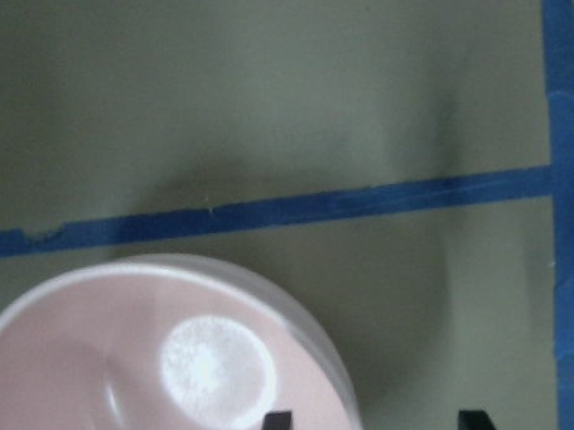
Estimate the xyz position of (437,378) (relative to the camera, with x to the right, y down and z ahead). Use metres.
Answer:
(0.053, 0.058, 0.203)

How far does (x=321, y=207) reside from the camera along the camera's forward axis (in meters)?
0.196

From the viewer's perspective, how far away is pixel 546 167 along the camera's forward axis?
7.10 inches

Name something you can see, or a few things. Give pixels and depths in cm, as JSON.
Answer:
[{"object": "bowl", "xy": [115, 396], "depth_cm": 21.5}]

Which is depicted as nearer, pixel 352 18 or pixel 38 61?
pixel 352 18

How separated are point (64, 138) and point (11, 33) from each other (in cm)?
3.7

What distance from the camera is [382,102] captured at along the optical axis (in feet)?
0.607

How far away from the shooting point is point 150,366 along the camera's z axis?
21.4cm

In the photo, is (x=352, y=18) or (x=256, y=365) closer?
(x=352, y=18)

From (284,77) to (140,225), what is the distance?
72mm

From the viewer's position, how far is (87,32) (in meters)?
0.197

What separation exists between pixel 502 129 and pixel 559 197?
1.14 inches

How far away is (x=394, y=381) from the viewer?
0.677 feet

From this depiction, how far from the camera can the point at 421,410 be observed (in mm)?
207

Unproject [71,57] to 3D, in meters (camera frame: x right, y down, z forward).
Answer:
(-0.071, -0.052, 0.200)

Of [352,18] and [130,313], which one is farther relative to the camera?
[130,313]

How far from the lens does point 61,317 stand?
0.192m
